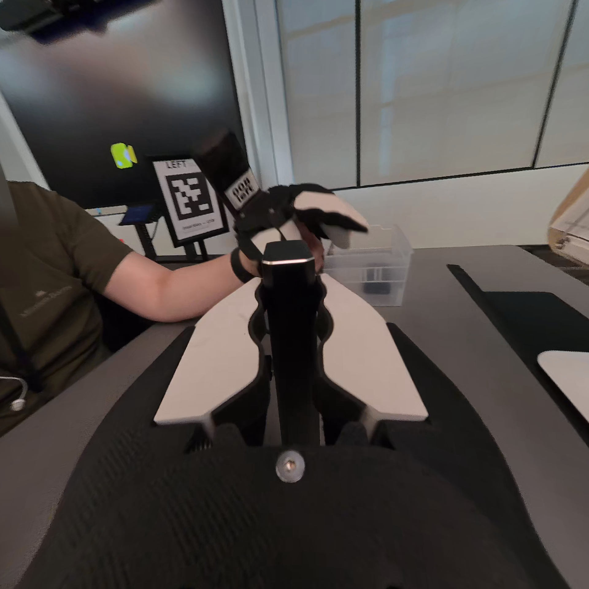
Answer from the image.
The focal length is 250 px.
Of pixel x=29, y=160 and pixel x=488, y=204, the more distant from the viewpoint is pixel x=29, y=160.
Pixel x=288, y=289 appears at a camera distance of 11 cm.
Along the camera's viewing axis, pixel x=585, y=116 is 204 cm out.
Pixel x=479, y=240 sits 255 cm from the camera.
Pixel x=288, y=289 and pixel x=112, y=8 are 204 cm apart.
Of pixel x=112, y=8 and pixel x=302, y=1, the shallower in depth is pixel x=112, y=8.
